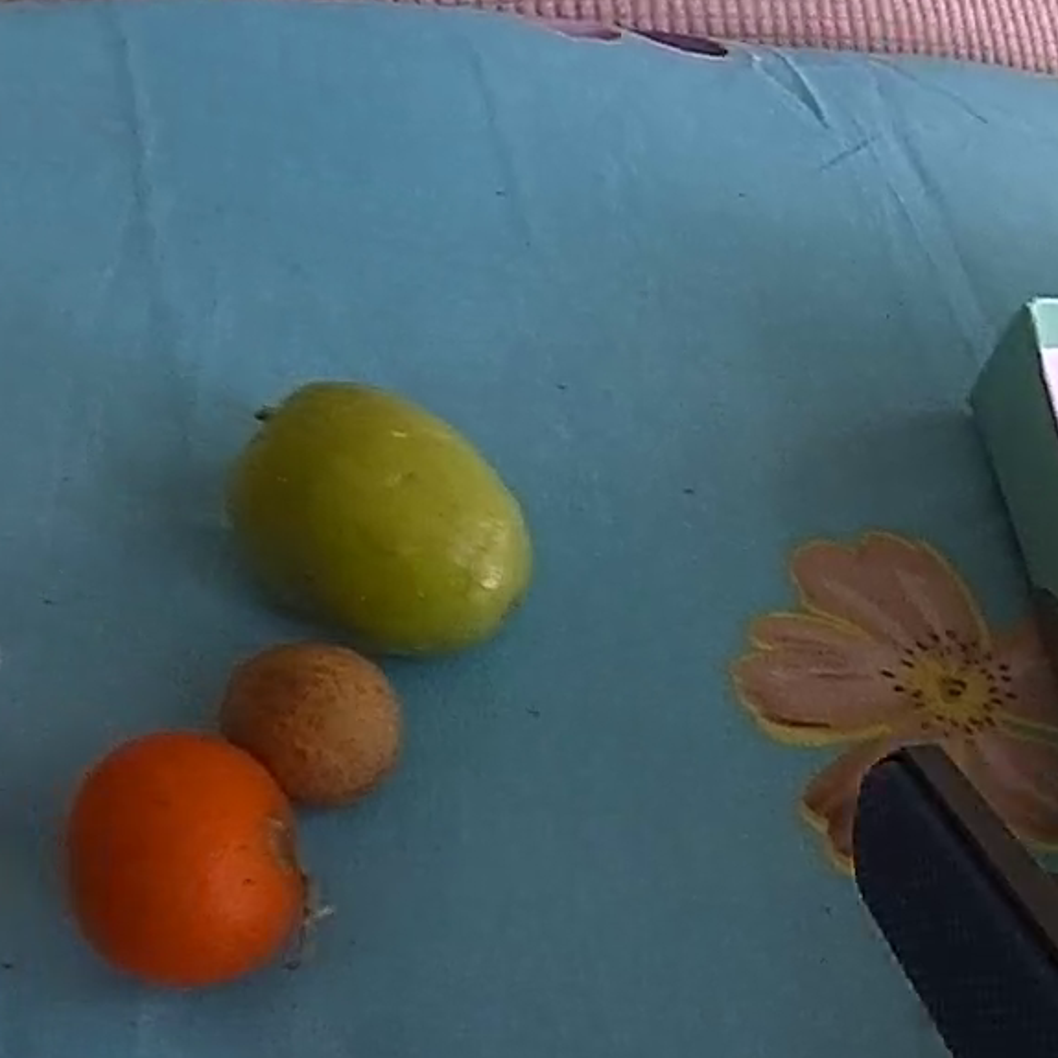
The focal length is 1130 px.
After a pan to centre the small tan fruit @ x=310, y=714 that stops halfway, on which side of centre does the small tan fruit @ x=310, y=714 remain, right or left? left
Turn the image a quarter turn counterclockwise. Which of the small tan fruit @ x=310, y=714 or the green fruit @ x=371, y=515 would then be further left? the green fruit
